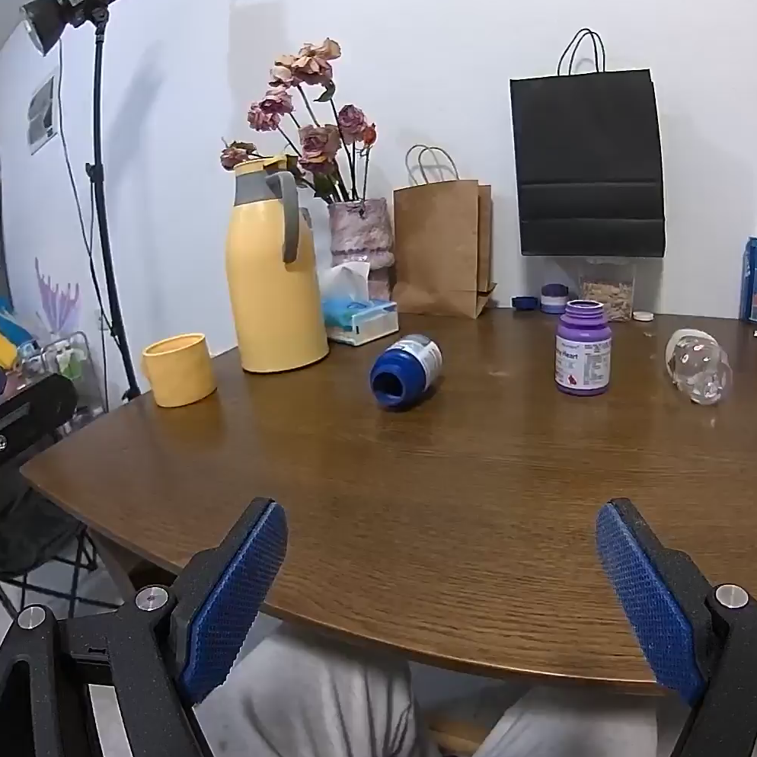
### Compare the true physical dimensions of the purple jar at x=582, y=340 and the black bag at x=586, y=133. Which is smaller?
purple jar

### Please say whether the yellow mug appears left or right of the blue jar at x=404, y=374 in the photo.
left

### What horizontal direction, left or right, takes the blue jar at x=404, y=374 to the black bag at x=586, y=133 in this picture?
right

